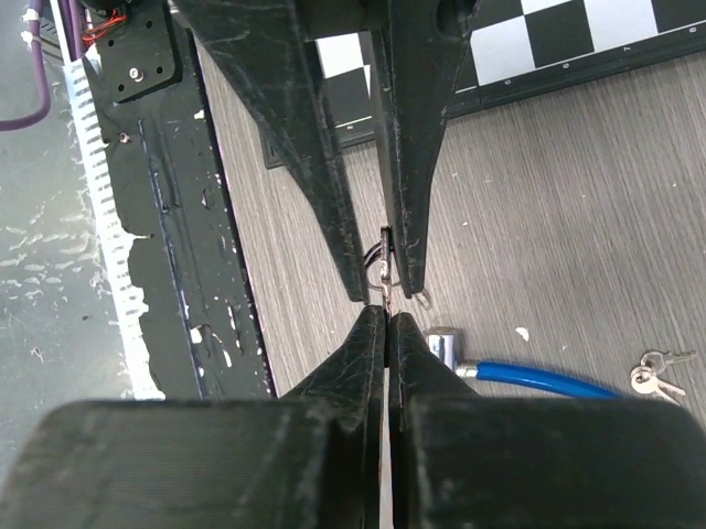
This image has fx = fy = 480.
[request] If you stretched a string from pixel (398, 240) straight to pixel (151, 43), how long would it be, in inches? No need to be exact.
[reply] 15 in.
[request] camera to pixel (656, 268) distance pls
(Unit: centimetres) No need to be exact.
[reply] 28 cm.
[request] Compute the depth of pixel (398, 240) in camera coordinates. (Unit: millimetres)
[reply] 126 mm.
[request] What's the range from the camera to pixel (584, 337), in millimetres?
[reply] 294 mm.
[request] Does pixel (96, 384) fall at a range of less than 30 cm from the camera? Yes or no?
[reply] No.
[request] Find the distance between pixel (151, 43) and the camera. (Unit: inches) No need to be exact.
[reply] 16 in.
